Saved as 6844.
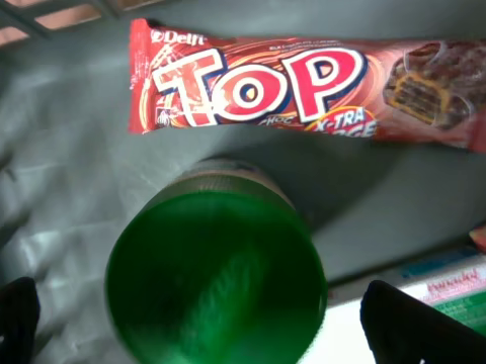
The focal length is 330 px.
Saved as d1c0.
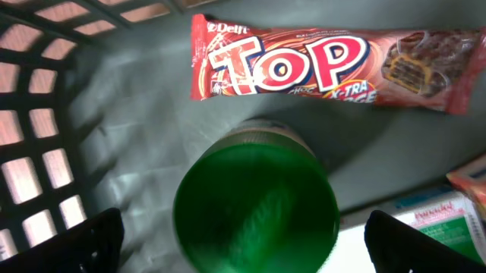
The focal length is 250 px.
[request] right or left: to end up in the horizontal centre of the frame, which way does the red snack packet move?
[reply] left
